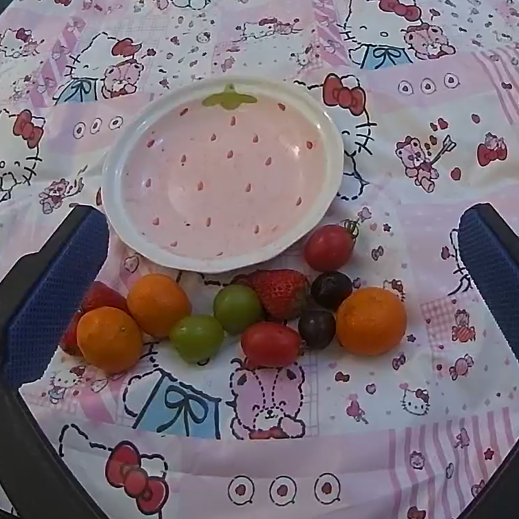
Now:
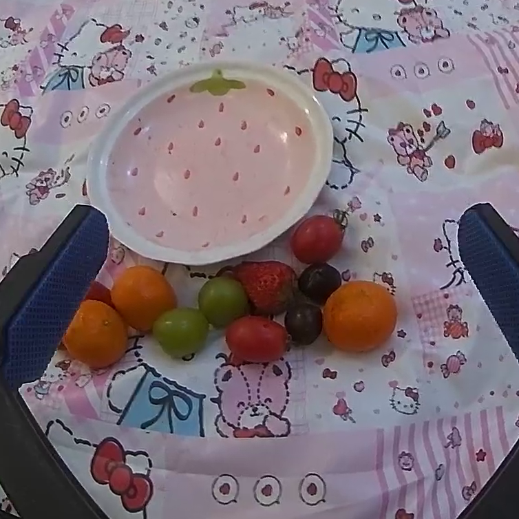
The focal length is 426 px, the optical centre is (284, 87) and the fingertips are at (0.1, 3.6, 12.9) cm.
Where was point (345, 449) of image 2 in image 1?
[358, 450]
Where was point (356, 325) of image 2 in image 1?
[367, 330]
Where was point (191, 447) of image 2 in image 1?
[207, 450]
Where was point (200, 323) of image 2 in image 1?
[215, 330]
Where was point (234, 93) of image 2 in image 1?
[245, 107]
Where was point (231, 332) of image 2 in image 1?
[246, 338]
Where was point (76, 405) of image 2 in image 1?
[92, 409]
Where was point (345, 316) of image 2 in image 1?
[356, 321]
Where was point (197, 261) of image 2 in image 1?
[211, 269]
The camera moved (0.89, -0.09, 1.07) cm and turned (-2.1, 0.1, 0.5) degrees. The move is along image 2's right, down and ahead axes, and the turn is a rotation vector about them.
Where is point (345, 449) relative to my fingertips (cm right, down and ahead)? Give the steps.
Match in image 1: (358, 450)
Lens distortion: large, but it mostly cancels out here
With the camera's turn undone = (358, 450) rotated by (2.1, -0.1, -0.5) degrees = (358, 423)
Shift in y = 423 - 449 = -26 px
Pixels from centre = 423 - 87 = 336 px
Depth = (focal length * move down - pixels from centre * move ahead) / shift = (426 * (-0.09) - 336 * 1.07) / (-26) = (-38.34 - 359.52) / (-26) = -397.86 / (-26) = 15.3 cm
Right of the camera: about 3.1 cm
Down from the camera: about 18.1 cm
From the fingertips = (right, down, depth) - fingertips = (3.1, 18.1, 15.3) - (0.1, 3.6, 12.9) = (3.0, 14.5, 2.4) cm
Between the fingers? no
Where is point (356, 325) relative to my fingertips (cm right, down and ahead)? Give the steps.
Match in image 1: (367, 330)
Lens distortion: too large to triangulate
Depth: about 20.3 cm
Right of the camera: about 4.0 cm
Down from the camera: about 13.0 cm
From the fingertips = (right, down, depth) - fingertips = (4.0, 13.0, 20.3) - (0.1, 3.6, 12.9) = (3.9, 9.4, 7.4) cm
Between the fingers? no
